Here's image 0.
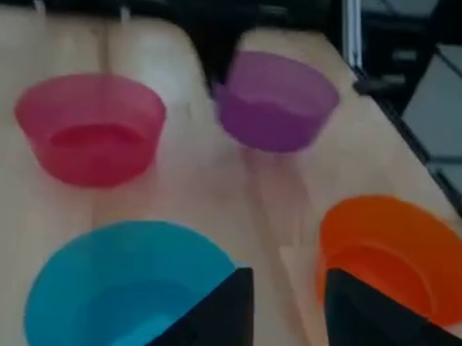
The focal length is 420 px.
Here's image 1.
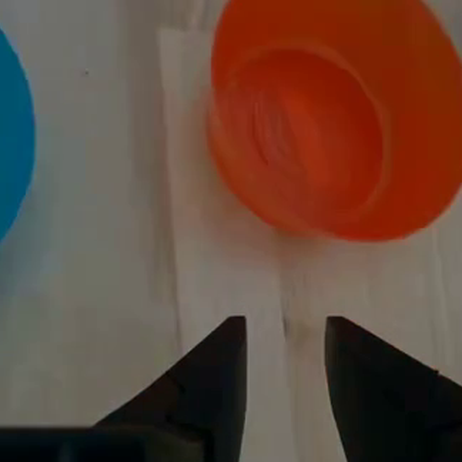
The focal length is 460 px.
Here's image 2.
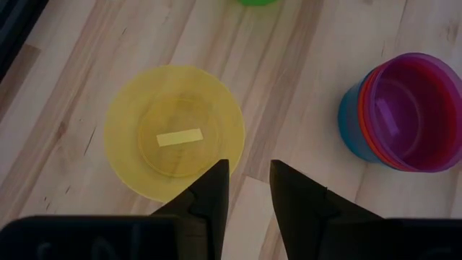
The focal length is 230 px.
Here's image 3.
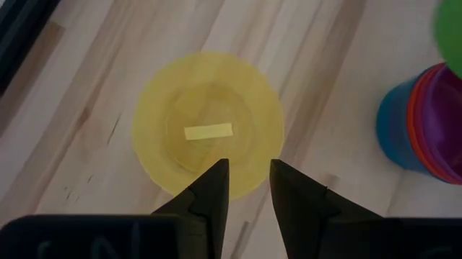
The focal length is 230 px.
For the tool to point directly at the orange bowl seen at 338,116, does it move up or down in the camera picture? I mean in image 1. up
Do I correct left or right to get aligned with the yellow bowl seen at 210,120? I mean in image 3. left
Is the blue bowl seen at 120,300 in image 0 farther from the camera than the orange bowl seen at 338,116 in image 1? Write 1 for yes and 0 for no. 1
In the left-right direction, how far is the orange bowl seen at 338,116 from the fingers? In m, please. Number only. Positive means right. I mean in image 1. 0.034
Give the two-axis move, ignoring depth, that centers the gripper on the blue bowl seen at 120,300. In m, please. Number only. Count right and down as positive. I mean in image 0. -0.101, 0.088
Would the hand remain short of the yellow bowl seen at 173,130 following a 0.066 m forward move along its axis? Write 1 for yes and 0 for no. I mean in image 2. 1
